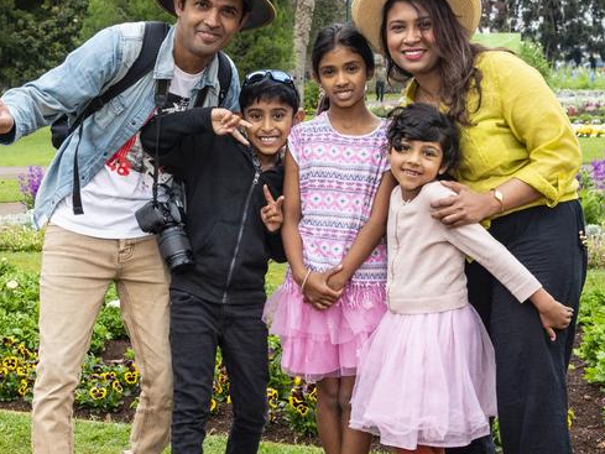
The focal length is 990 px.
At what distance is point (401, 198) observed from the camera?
323 cm

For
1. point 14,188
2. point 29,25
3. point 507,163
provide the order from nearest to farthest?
point 507,163, point 14,188, point 29,25

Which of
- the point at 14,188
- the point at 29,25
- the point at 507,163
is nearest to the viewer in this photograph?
the point at 507,163

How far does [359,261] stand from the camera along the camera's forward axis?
337 cm

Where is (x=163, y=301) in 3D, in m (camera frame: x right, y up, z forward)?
(-0.50, -0.27, 3.51)

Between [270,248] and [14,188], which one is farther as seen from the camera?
[14,188]

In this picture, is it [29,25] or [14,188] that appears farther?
[29,25]

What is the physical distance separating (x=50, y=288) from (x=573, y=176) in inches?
68.7

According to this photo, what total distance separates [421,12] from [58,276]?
1488 millimetres

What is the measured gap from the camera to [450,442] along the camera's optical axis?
10.4ft

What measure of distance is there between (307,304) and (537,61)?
28695 mm

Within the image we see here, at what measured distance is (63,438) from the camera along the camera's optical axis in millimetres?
3281

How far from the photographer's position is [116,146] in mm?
3372

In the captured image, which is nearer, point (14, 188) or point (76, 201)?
point (76, 201)

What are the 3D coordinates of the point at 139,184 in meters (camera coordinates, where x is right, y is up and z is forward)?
(-0.57, 0.15, 3.43)

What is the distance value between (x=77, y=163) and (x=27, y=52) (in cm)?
3764

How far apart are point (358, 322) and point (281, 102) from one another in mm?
808

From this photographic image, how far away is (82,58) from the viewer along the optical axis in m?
3.32

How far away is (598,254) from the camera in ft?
28.7

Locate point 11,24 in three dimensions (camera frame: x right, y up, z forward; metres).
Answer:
(-11.89, 8.32, 39.38)

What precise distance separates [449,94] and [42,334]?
61.9 inches

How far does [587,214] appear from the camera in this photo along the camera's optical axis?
9.69 meters

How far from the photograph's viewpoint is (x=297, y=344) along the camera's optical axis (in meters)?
3.47
